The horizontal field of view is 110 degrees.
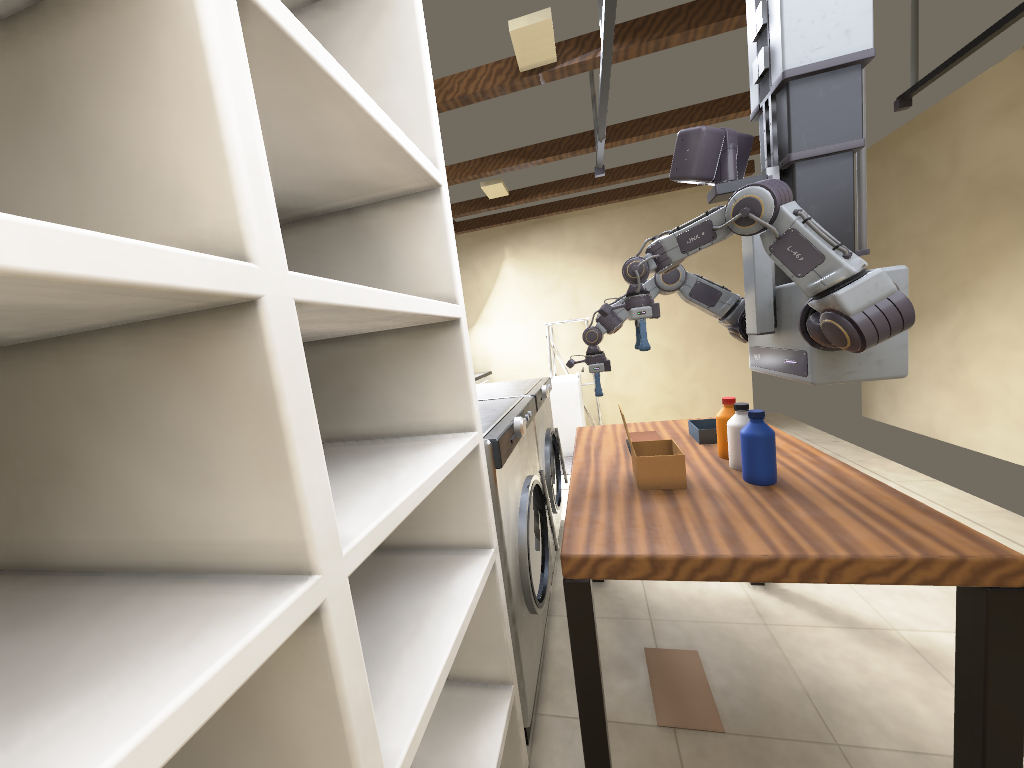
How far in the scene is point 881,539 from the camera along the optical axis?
27.75 inches

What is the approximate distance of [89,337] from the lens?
16.13 inches

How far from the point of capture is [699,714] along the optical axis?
1.193 m

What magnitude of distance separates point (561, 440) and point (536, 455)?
6.954ft

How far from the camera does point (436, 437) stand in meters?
0.946

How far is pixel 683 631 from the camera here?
152.2 cm

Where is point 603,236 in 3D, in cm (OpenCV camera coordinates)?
(100.2, -161.4, 397.4)

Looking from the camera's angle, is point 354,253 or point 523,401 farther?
point 523,401

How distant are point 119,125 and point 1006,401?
4.473m

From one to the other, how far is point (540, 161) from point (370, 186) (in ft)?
7.245

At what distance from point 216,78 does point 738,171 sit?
97.0cm

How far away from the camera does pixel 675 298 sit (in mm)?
3913

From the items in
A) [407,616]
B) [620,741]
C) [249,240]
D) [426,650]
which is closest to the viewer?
[249,240]

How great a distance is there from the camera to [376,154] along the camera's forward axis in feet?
2.321

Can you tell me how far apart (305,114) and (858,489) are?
55.30 inches

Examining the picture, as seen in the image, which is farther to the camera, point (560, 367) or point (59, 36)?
point (560, 367)

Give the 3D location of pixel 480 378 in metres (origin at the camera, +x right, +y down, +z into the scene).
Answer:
(-0.339, -0.059, 3.908)

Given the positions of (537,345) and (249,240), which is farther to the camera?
(537,345)

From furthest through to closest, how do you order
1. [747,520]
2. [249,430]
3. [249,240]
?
[747,520], [249,430], [249,240]

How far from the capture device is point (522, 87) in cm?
183.9

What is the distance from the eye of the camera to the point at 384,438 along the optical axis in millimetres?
1012

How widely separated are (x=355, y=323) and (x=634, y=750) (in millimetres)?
1480

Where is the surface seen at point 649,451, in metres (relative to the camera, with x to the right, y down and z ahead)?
(0.443, 0.217, 1.169)
